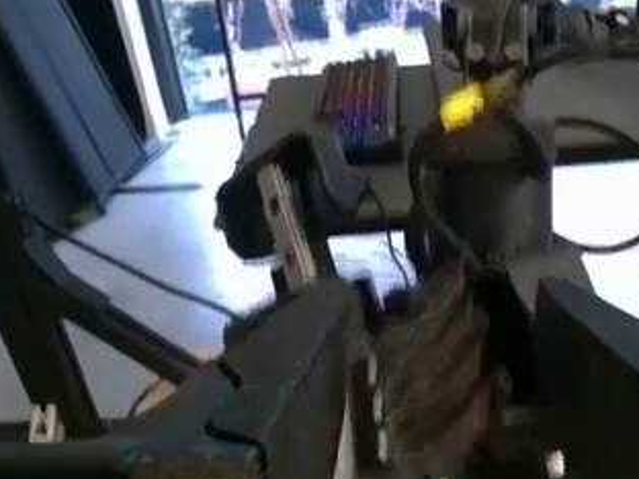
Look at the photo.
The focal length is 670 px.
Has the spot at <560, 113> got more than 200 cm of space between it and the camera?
nope
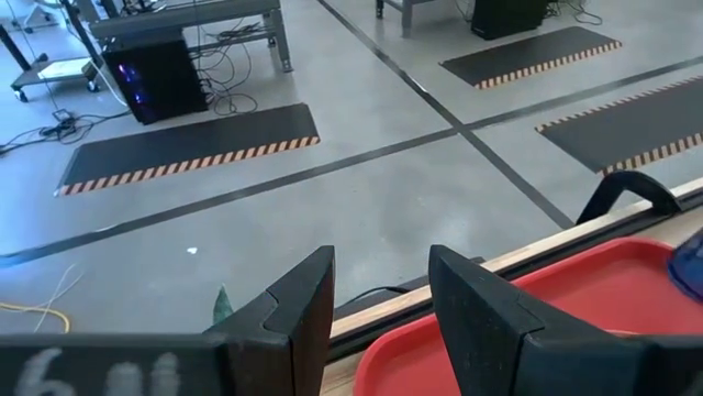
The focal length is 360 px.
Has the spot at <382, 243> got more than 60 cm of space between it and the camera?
yep
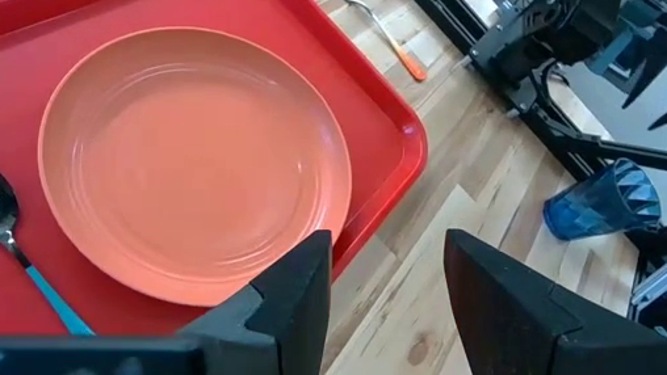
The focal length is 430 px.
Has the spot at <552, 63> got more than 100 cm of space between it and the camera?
nope
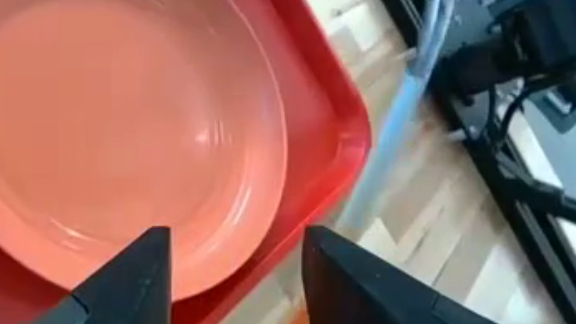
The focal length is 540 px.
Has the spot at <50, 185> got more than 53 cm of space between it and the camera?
nope
